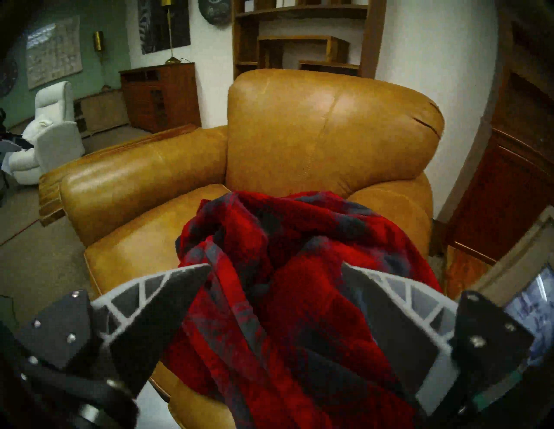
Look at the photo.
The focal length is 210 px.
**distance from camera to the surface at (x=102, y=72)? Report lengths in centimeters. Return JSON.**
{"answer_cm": 320.7}

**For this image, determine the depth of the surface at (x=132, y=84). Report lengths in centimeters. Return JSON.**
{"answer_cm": 282.4}

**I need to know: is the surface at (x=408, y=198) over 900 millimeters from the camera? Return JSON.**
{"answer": false}

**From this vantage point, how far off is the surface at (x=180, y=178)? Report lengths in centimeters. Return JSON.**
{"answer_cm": 76.1}

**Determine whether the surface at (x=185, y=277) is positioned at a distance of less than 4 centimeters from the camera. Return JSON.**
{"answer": false}

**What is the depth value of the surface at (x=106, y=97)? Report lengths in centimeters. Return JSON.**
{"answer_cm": 318.1}

